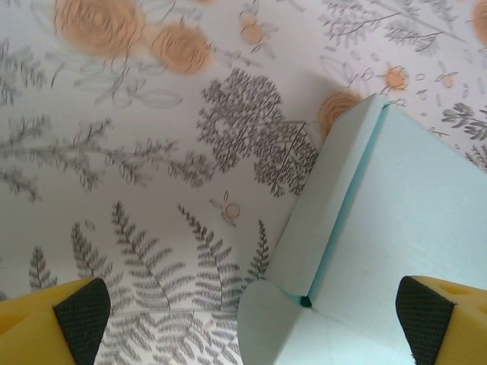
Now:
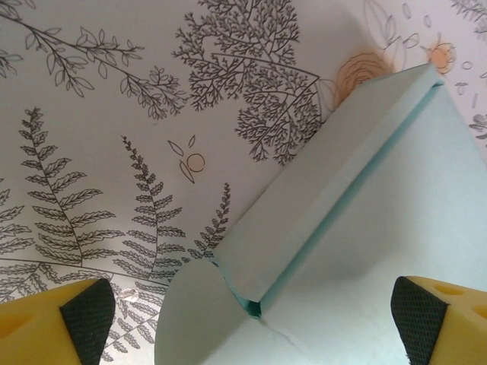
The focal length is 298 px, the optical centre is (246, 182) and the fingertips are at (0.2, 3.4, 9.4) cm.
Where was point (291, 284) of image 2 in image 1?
[327, 275]
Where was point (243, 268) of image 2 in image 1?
[289, 275]
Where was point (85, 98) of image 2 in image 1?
[147, 187]
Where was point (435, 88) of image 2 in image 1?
[385, 109]
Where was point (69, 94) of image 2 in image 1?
[137, 187]
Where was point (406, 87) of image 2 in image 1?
[363, 116]
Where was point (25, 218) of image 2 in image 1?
[125, 281]
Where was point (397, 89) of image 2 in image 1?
[357, 119]
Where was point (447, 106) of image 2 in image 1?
[402, 119]
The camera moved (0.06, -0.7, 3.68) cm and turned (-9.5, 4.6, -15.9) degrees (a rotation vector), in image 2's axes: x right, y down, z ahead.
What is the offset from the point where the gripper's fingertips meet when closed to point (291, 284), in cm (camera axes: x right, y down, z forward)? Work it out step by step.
In image 1: (327, 275)
Lens distortion: small
Corrected for the turn = (327, 275) rotated by (9.5, -4.6, 15.9) degrees = (279, 237)
Shift in y = 237 - 284 = -47 px
Pixels from centre = 237 - 182 = 55 px
Depth = (focal length × move down - pixels from centre × move ahead) / shift = (298 × (-0.7) - 55 × 3.68) / (-47) = (-208.6 - 202.4) / (-47) = -411 / (-47) = 8.7 cm
Right of the camera = (x - centre x) × depth / focal length = (291 - 246) × 8.7 / 298 = 1.3 cm
Down from the camera = (y - centre y) × depth / focal length = (284 - 182) × 8.7 / 298 = 3.0 cm
From the fingertips = (right, down, depth) - fingertips = (1.3, 3.0, 8.7) - (0.2, 3.4, 9.4) = (1.1, -0.4, -0.7) cm
Between the fingers? yes
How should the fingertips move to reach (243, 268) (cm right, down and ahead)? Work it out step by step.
In image 1: (289, 275)
Lens distortion: small
Corrected for the turn = (289, 275) rotated by (9.5, -4.6, 15.9) degrees = (245, 228)
Shift in y = 228 - 268 = -40 px
Pixels from centre = 228 - 182 = 46 px
Depth = (focal length × move down - pixels from centre × move ahead) / shift = (298 × (-0.7) - 46 × 3.68) / (-40) = (-208.6 - 169.28) / (-40) = -377.88 / (-40) = 9.4 cm
Right of the camera = (x - centre x) × depth / focal length = (243 - 246) × 9.4 / 298 = -0.1 cm
Down from the camera = (y - centre y) × depth / focal length = (268 - 182) × 9.4 / 298 = 2.7 cm
From the fingertips = (right, down, depth) - fingertips = (-0.1, 2.7, 9.4) - (0.2, 3.4, 9.4) = (-0.3, -0.7, 0.0) cm
Between the fingers? yes
